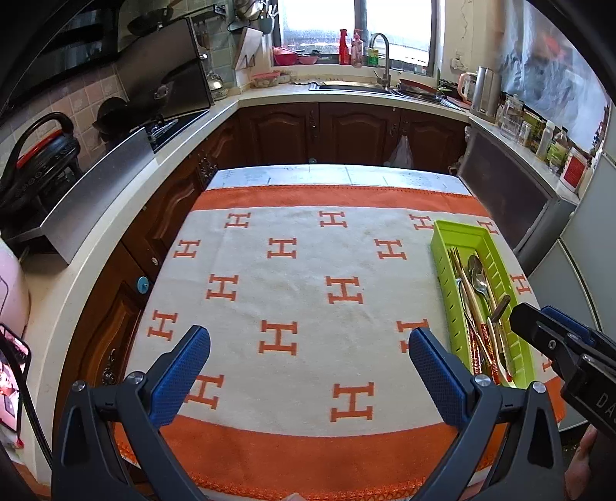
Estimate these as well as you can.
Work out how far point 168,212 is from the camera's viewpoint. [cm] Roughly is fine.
51 cm
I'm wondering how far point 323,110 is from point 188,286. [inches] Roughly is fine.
36 in
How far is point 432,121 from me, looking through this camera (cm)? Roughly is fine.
84 cm
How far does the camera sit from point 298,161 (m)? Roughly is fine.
1.07 m
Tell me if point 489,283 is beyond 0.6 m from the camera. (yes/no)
No
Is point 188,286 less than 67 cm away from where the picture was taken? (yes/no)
Yes
